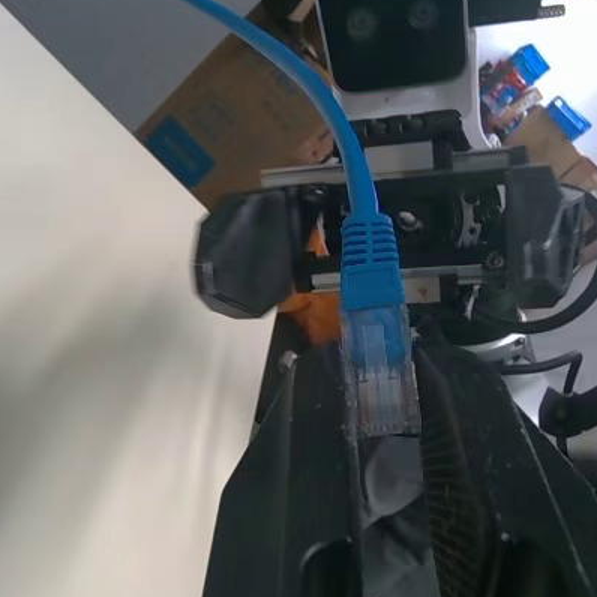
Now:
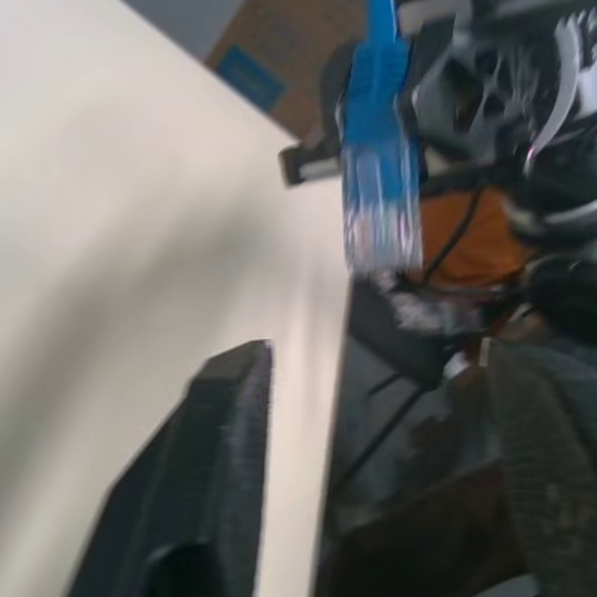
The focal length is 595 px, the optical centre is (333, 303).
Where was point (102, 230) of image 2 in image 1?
[10, 305]
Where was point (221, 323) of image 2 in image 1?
[124, 415]
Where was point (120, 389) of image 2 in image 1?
[6, 488]
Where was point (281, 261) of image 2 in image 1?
[193, 350]
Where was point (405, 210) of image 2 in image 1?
moved
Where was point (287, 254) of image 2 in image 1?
[200, 342]
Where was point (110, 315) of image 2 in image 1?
[5, 402]
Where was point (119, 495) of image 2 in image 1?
on the gripper
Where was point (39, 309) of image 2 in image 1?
out of view
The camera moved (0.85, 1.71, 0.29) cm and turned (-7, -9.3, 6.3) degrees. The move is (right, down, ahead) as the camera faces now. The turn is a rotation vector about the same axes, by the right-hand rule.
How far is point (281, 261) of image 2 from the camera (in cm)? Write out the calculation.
Same point in image 1: (193, 350)
Lens distortion: small
Corrected for the turn = (193, 350) rotated by (7, 9.3, -6.3) degrees = (294, 286)
Parallax in y = 286 − 261 = 25 px
Pixels from centre = 286 − 303 = -17 px
Depth = (focal length × move down − pixels from centre × move ahead) ÷ parallax = (595 × 1.71 − (-17) × 0.29) ÷ 25 = (1017.45 − (-4.93)) ÷ 25 = 1022.38 ÷ 25 = 40.9 cm
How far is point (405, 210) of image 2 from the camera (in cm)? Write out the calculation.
Same point in image 1: it moved, so can't triangulate
Estimated depth ≈ 9.3 cm
